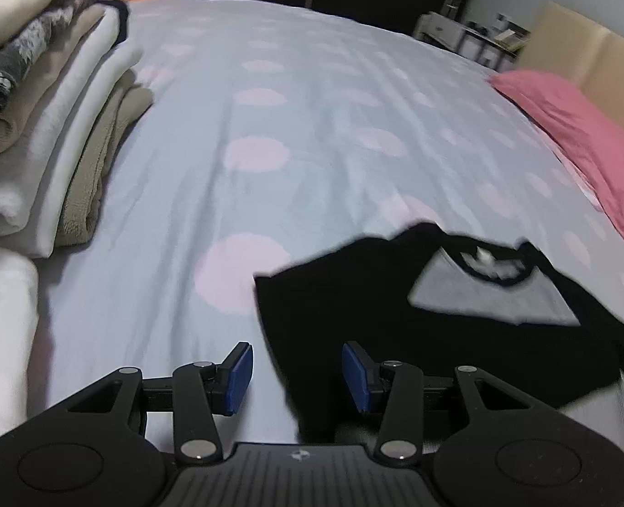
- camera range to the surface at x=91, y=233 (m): 0.227
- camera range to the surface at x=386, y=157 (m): 0.415
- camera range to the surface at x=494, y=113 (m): 0.769
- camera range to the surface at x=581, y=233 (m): 0.476
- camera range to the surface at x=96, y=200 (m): 0.239
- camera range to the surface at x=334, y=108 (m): 0.479
